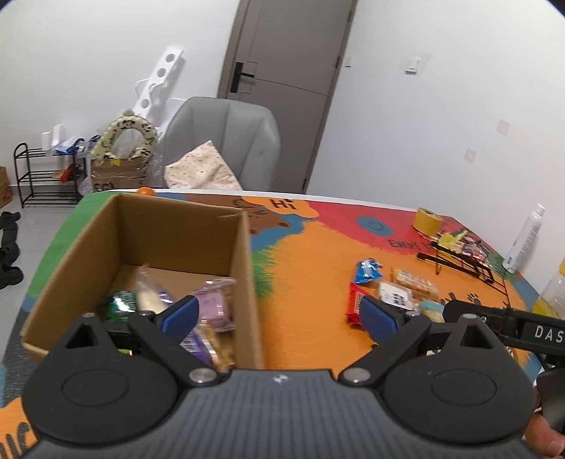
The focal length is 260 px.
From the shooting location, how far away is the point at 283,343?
0.268 meters

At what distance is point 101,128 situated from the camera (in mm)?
1450

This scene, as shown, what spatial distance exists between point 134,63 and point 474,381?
6.624 ft

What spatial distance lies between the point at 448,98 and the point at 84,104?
7.214 feet

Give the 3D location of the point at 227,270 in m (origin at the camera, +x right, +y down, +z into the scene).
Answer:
(-0.066, 0.042, 0.322)

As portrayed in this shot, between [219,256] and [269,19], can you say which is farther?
[269,19]

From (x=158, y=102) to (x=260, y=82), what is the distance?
0.732 m

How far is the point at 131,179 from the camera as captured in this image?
1.454 m

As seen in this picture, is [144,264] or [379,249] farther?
[379,249]

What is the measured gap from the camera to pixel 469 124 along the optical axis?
802mm

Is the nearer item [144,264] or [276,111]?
[144,264]

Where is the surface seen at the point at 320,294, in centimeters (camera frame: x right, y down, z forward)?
(5.4, 7.9, 35.0)

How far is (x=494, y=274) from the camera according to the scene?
0.537 meters

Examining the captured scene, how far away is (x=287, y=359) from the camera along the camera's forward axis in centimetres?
25.0

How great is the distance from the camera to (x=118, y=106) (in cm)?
141.5

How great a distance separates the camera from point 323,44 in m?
1.590

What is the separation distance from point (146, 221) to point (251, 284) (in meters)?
0.160

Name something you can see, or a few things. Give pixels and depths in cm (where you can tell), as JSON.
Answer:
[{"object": "open cardboard box", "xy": [244, 268], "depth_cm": 21.8}, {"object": "orange", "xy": [145, 190]}, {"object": "table mat", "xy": [317, 247], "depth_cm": 45.3}, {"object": "purple packet", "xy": [215, 303], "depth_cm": 24.2}, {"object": "grey chair", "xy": [225, 141], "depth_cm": 102.7}]
